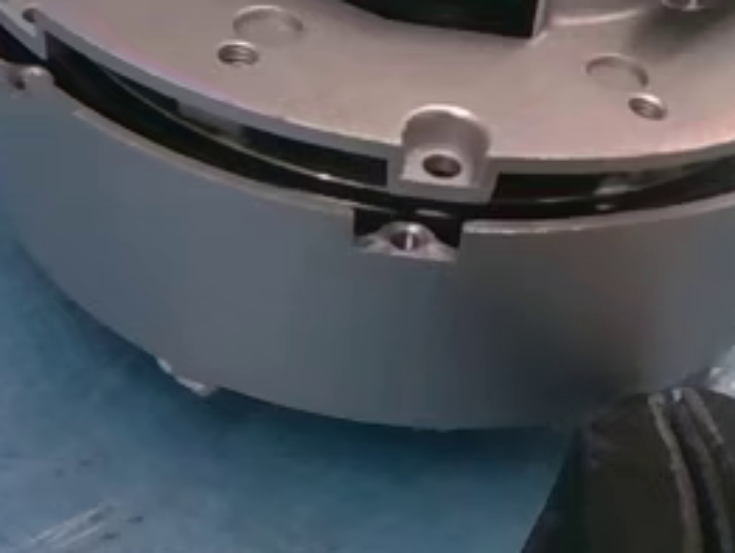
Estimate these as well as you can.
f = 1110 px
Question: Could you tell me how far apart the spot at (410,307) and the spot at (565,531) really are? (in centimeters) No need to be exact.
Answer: 2 centimeters

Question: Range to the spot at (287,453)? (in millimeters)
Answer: 109 millimeters

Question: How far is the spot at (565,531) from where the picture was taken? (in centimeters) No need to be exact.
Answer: 7 centimeters

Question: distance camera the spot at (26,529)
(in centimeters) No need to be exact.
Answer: 10 centimeters

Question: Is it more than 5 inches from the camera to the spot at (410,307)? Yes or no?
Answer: no

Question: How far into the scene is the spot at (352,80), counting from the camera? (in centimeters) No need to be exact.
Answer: 8 centimeters

